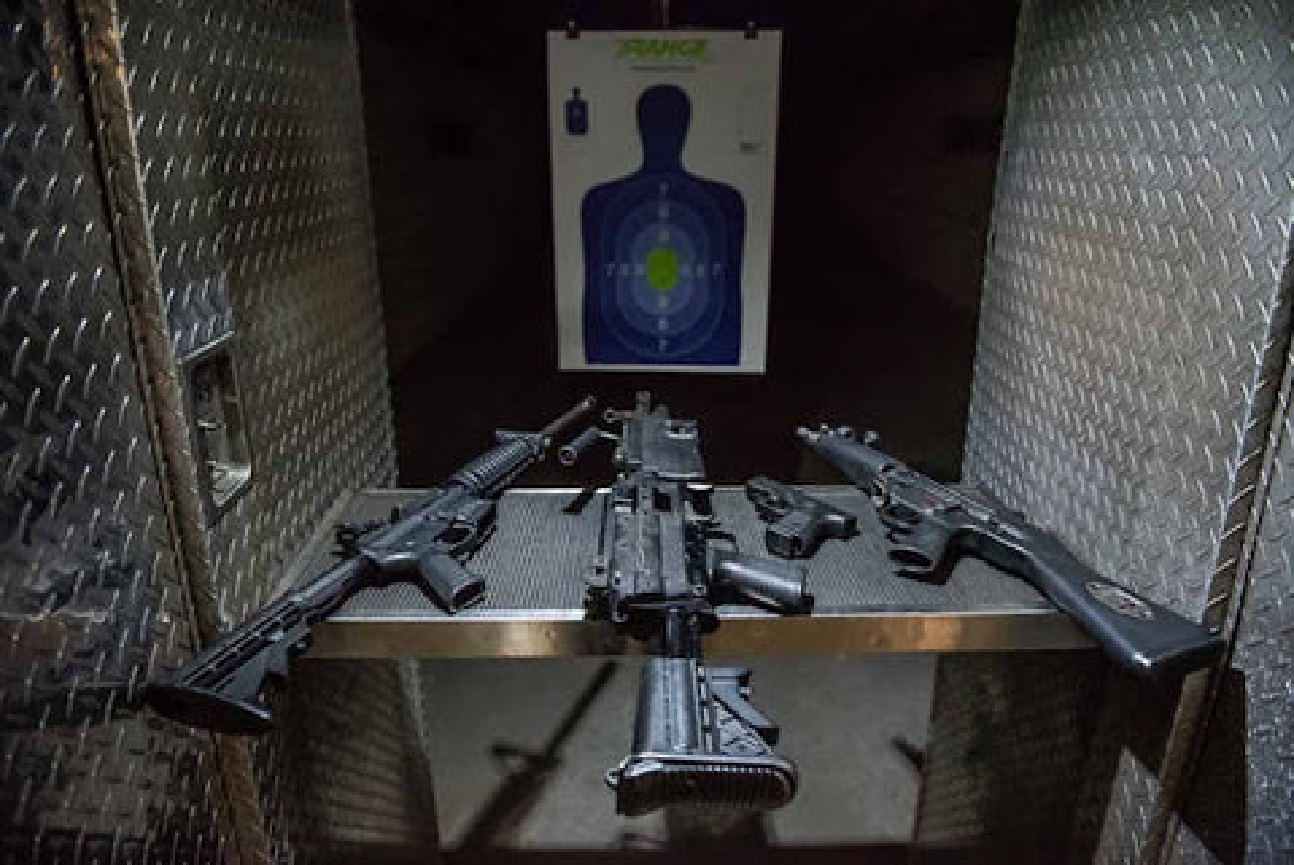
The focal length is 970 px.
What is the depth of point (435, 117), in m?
1.49
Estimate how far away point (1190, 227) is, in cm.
108.0
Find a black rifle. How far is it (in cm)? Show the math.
Position in the image: (362, 564)
Edge pixels: (168, 715), (589, 408)
Size in the image = √((589 - 168)² + (715 - 408)²) = 521 px
Actual size ≈ 62.1 cm
Depth = focal length × actual size / size in the image = 970 × 62.1 / 521 = 115.6 cm
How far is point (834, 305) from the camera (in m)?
1.58
